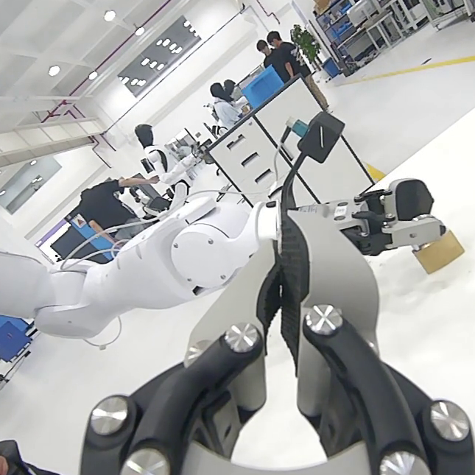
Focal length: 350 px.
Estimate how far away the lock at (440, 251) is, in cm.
34.2
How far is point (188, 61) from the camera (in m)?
5.685
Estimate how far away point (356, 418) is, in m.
0.071
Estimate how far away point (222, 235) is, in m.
0.392
